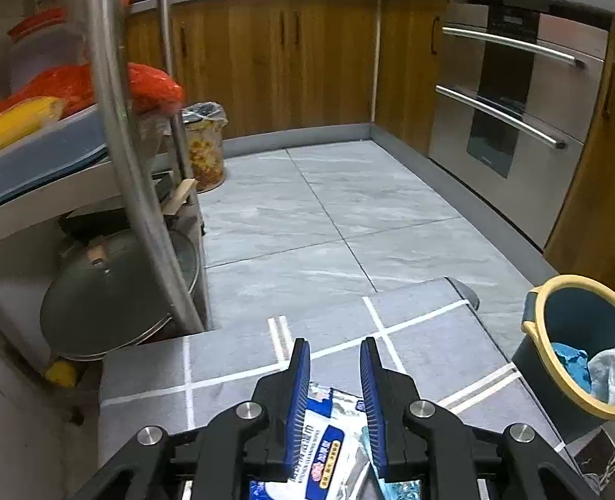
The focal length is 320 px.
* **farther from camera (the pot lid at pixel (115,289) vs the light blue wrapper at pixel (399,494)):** pot lid
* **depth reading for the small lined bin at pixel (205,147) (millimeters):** 1099
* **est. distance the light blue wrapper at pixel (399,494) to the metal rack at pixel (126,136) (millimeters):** 408
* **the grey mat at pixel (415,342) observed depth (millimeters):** 378
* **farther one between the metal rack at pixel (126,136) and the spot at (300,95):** spot at (300,95)
